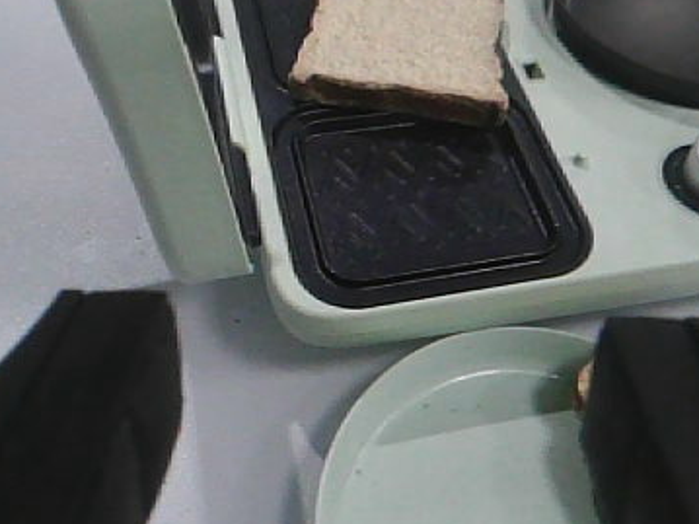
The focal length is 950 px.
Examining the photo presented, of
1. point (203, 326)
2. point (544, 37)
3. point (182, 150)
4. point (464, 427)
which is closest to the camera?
point (182, 150)

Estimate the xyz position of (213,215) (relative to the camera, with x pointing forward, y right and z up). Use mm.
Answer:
(322, -46, 16)

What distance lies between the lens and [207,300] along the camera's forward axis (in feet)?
1.524

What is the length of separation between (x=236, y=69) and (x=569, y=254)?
7.53 inches

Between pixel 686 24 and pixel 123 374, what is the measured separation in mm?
506

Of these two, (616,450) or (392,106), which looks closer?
(616,450)

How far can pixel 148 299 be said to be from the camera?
10.9 cm

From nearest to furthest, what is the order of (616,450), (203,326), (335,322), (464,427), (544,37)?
(616,450), (335,322), (464,427), (203,326), (544,37)

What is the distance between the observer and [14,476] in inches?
3.26

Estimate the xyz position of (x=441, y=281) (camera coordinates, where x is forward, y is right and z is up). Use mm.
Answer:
(408, 39, -8)

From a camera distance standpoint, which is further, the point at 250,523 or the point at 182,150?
the point at 250,523

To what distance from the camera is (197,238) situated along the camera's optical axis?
33.2 centimetres

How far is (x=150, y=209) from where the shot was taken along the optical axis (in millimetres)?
319

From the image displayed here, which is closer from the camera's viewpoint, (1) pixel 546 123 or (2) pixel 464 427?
(2) pixel 464 427

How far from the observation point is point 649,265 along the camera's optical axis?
1.373ft

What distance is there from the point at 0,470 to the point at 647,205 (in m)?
0.395

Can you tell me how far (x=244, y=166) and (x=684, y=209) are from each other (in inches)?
8.00

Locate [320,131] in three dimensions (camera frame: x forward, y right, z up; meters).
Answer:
(0.459, -0.014, 0.063)

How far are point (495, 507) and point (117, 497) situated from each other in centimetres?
33.5

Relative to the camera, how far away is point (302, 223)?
423 millimetres

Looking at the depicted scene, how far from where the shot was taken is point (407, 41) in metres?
0.474

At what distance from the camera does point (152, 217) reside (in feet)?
1.056

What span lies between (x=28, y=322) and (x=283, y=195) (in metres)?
0.134
